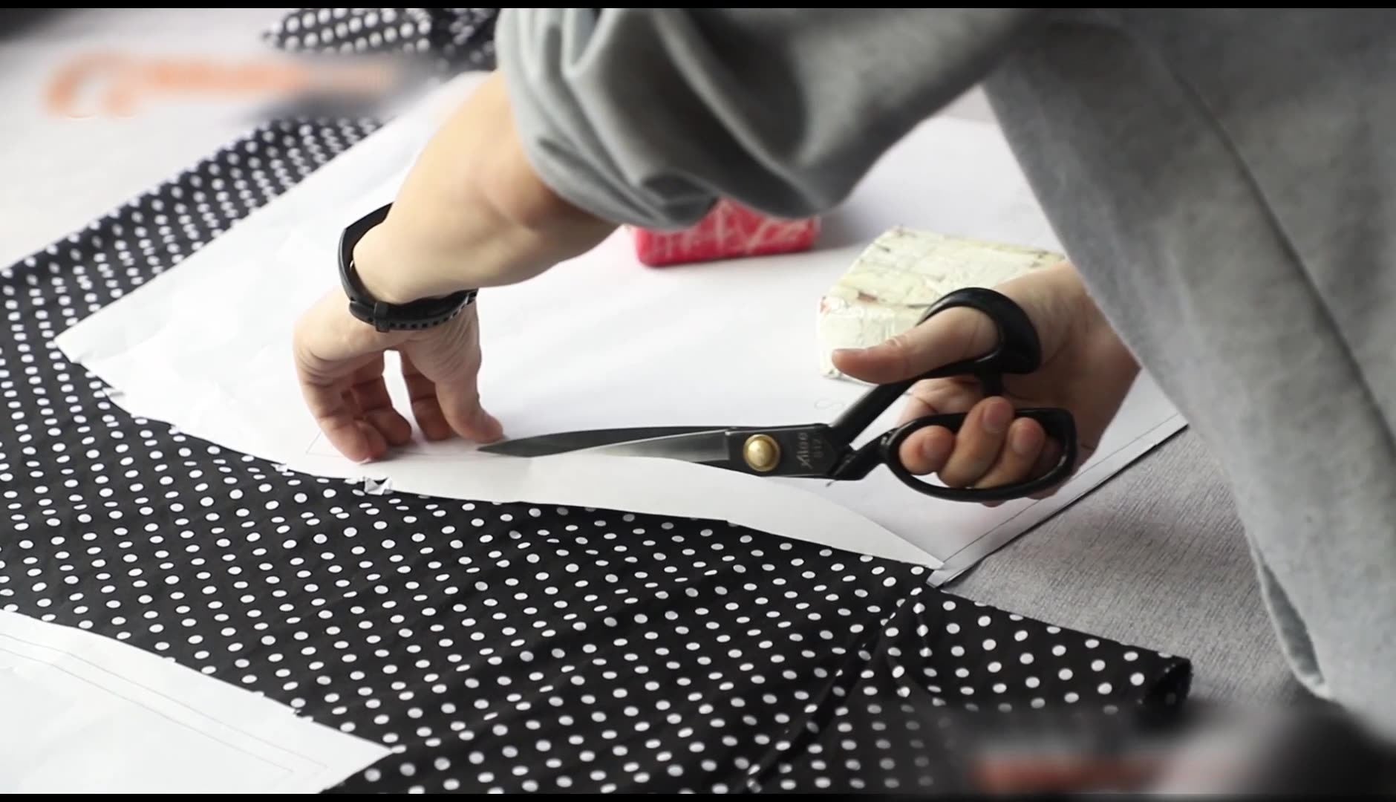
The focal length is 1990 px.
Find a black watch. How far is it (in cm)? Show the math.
Pixel: (391, 310)
Opposite edges: (339, 246), (440, 324)
Size in pixels = sqrt((440 - 339)^2 + (324 - 246)^2) = 128 px
True size: about 5.5 cm
Depth = focal length * true size / size in pixels = 1990 * 5.5 / 128 = 85.5 cm
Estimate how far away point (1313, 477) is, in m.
0.679
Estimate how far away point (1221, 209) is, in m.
0.666
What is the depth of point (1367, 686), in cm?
70.7
